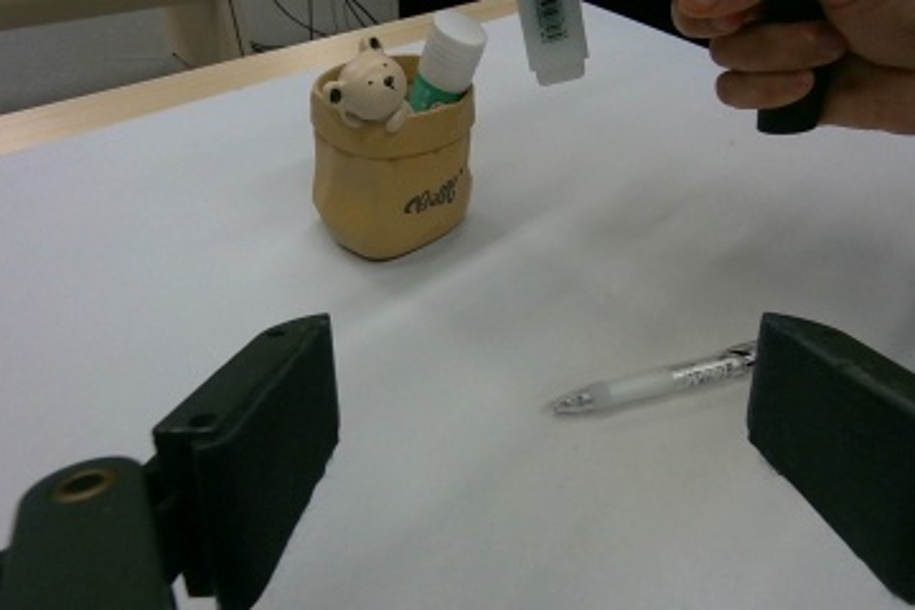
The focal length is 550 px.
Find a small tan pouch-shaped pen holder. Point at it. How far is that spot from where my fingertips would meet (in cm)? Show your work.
Where the fingertips would meet: at (547, 342), depth ≈ 11.4 cm
Small tan pouch-shaped pen holder: at (390, 176), depth ≈ 25.4 cm
Forward = object depth − fingertip depth = 25.4 − 11.4 = 14.0 cm
Right of the fingertips ≈ -6.0 cm
Down from the fingertips ≈ -6.7 cm
Total distance = √(forward² + right² + down²) = √(14.0² + (-6.0)² + (-6.7)²) = 16.6 cm
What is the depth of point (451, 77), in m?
0.251
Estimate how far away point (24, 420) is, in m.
0.205
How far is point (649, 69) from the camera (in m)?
0.502
